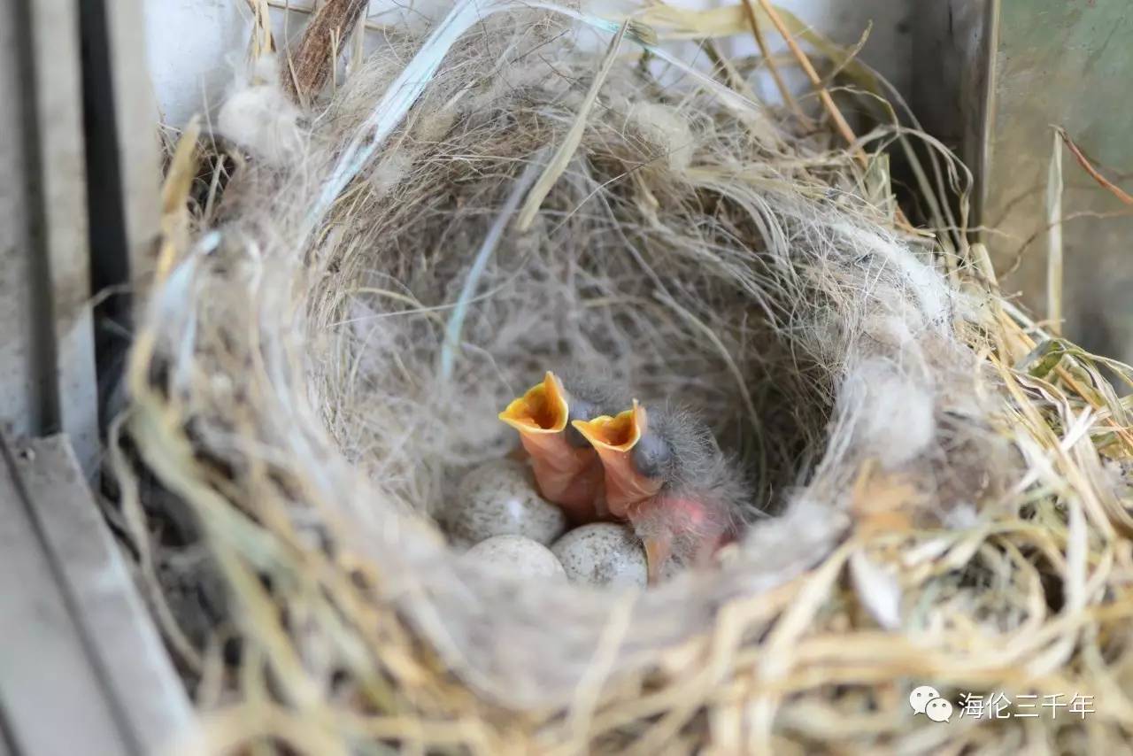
Measure the width of the speckled egg at (501,505) from the image. Measure in centimeters. Answer in JSON. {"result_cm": 1.2}
Okay, and how long is the speckled egg at (501,505) (centimeters)? Answer in JSON. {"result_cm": 1.8}
For my lab report, what is the width of the bird chick at (668,482) (centimeters)? Answer in JSON. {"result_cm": 1.9}
